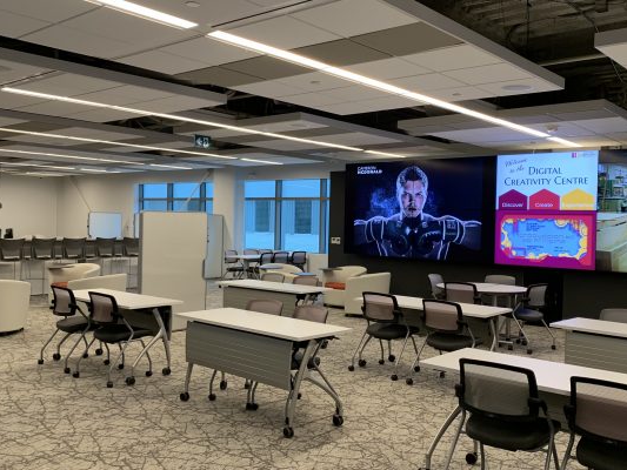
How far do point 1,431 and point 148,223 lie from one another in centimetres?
472

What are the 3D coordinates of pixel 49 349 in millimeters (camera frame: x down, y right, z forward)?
(1453, -3333, 7774)

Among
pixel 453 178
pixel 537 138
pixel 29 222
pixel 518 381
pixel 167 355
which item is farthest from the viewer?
pixel 29 222

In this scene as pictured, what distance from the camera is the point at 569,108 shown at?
748 cm

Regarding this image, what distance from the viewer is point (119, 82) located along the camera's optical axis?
664 cm

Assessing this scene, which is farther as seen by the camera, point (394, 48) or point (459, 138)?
point (459, 138)

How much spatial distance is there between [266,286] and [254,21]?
4.61 metres

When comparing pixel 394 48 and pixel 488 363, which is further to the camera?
pixel 394 48

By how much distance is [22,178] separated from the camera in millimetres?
24043

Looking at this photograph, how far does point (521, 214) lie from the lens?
10.6m

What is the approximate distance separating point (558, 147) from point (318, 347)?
7537 millimetres

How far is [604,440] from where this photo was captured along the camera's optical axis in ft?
10.5

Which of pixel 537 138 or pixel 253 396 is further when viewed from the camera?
pixel 537 138

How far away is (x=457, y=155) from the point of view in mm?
12605

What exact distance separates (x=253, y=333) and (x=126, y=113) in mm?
4834

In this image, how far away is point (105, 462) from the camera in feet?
13.9

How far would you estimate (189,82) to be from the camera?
8.36 metres

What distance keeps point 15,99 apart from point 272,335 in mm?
5013

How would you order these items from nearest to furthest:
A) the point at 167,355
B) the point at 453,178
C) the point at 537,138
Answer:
1. the point at 167,355
2. the point at 537,138
3. the point at 453,178

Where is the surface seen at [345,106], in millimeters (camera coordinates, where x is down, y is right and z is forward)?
(-1642, 407, 7730)

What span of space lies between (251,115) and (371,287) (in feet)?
12.7

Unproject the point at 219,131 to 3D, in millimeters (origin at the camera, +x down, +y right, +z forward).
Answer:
(-1720, -1553, 10076)

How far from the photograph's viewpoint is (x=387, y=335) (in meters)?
6.84
